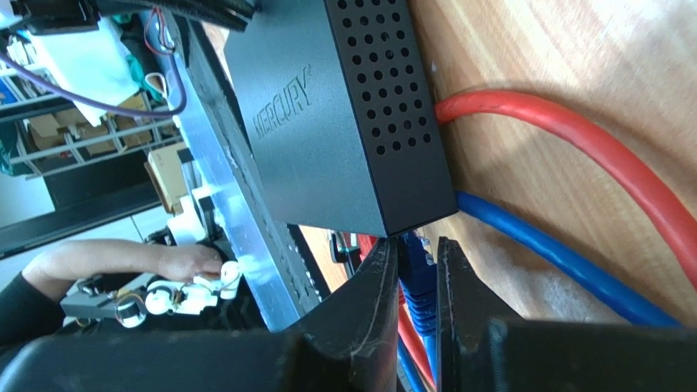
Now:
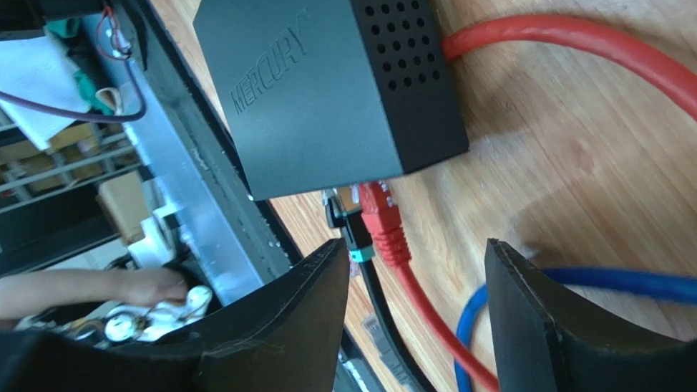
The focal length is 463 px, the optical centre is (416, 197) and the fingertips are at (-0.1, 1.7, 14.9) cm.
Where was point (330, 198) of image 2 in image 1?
[334, 234]
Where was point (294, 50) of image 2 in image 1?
[300, 98]
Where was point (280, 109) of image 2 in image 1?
[291, 146]
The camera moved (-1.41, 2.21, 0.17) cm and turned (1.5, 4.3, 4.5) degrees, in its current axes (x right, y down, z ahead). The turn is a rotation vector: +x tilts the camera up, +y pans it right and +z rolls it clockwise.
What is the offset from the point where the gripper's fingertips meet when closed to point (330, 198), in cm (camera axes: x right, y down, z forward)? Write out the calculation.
In image 1: (334, 234)
Lens distortion: small
Without the rotation = (334, 234) rotated by (-1.5, -4.3, -4.5) degrees = (301, 255)
Parallax in y = 255 - 198 = 57 px
Pixels from centre = 255 - 197 = 58 px
Depth = (focal length * move down - pixels from centre * move ahead) / parallax = (463 * 2.21 - 58 * 0.17) / 57 = (1023.23 - 9.86) / 57 = 1013.37 / 57 = 17.8 cm
Right of the camera = (x - centre x) * depth / focal length = (330 - 416) * 17.8 / 463 = -3.3 cm
Down from the camera = (y - centre y) * depth / focal length = (198 - 197) * 17.8 / 463 = 0.0 cm
From the fingertips = (right, down, depth) - fingertips = (-3.3, 0.0, 17.8) - (-0.1, 1.7, 14.9) = (-3.2, -1.7, 2.9) cm
Would closing now pinch that exact spot? no
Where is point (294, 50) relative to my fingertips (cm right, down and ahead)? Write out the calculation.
In image 1: (300, 98)
Lens distortion: small
Without the rotation = (300, 98) rotated by (-1.5, -4.3, -4.5) degrees = (256, 119)
Parallax in y = 119 - 50 = 69 px
Pixels from centre = 119 - 197 = -78 px
Depth = (focal length * move down - pixels from centre * move ahead) / parallax = (463 * 2.21 - (-78) * 0.17) / 69 = (1023.23 - (-13.26)) / 69 = 1036.49 / 69 = 15.0 cm
Right of the camera = (x - centre x) * depth / focal length = (294 - 416) * 15.0 / 463 = -4.0 cm
Down from the camera = (y - centre y) * depth / focal length = (50 - 197) * 15.0 / 463 = -4.8 cm
From the fingertips = (right, down, depth) - fingertips = (-4.0, -4.8, 15.0) - (-0.1, 1.7, 14.9) = (-3.9, -6.5, 0.1) cm
Would closing now pinch that exact spot? no
